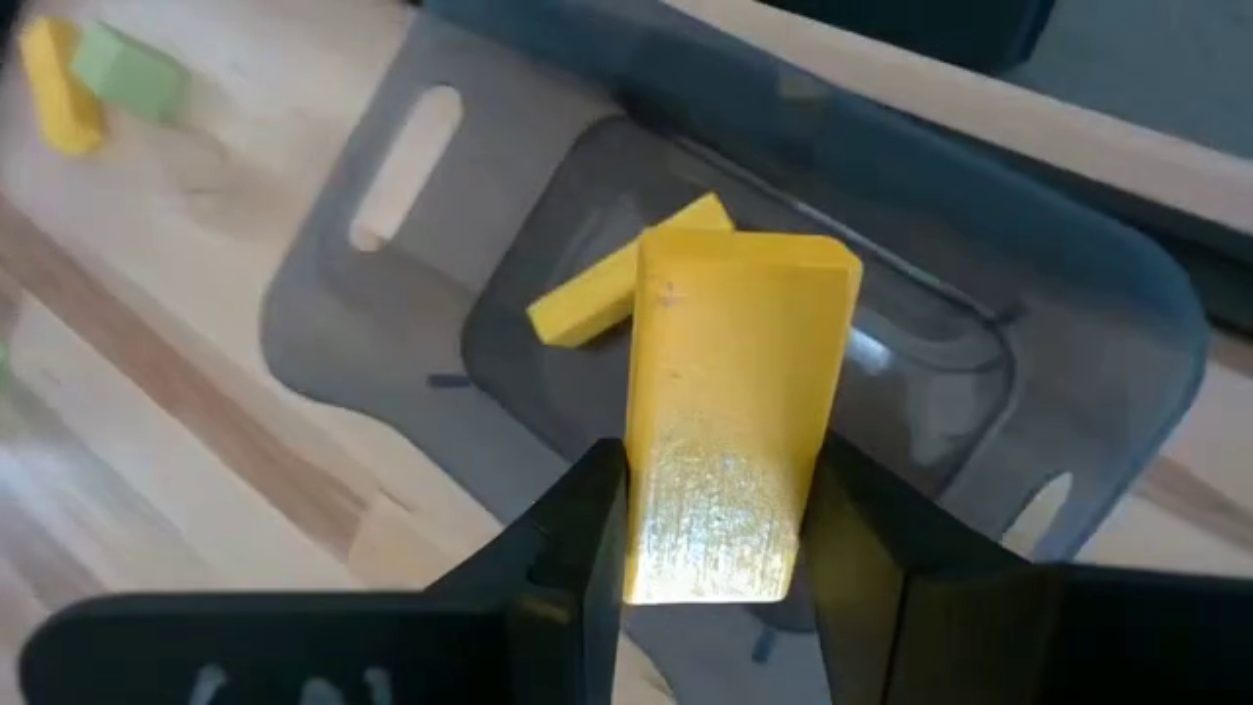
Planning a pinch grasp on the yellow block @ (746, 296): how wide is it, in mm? I'd estimate 28 mm.
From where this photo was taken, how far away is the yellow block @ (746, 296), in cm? The depth is 8.3 cm.
